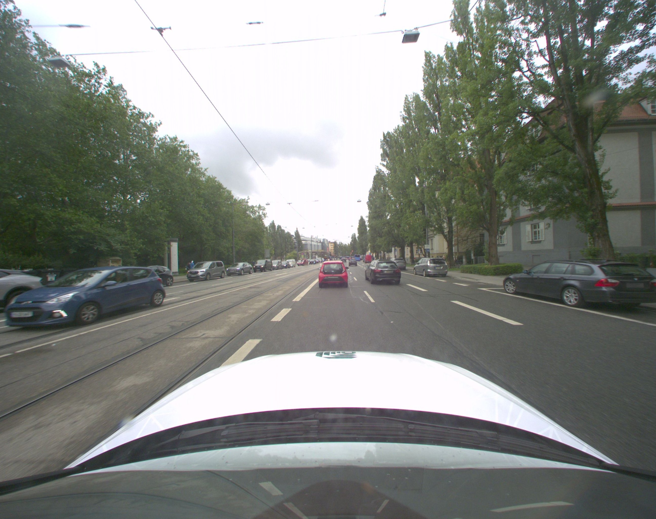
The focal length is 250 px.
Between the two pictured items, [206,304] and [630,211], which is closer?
[206,304]

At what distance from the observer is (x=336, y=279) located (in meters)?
12.9

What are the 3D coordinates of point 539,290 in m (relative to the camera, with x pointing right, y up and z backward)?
(7.42, -1.13, -8.81)

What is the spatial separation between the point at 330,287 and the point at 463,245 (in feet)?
125

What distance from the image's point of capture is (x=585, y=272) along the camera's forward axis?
23.9ft

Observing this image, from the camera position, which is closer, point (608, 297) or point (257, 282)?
point (608, 297)

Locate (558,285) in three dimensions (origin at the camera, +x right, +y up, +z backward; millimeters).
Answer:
(7411, -878, -8057)

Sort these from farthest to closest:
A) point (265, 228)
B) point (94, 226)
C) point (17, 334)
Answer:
point (265, 228)
point (94, 226)
point (17, 334)

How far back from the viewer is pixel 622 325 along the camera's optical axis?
17.9 ft

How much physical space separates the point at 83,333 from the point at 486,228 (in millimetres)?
24547

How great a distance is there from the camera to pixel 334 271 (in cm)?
1299

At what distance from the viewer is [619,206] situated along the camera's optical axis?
67.0 feet

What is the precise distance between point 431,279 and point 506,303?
9.49 meters

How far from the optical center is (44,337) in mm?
5332

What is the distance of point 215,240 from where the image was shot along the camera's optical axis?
44868 mm

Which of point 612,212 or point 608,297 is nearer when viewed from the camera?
point 608,297

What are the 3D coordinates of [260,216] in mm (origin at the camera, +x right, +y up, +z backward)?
(-21628, 12289, -73274)

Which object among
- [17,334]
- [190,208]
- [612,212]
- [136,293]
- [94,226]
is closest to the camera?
[17,334]

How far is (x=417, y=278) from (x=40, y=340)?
18.1 meters

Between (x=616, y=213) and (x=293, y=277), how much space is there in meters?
27.7

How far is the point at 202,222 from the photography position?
32.0m

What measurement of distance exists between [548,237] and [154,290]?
30.4 metres

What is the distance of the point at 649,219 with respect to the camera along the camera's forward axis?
803 inches
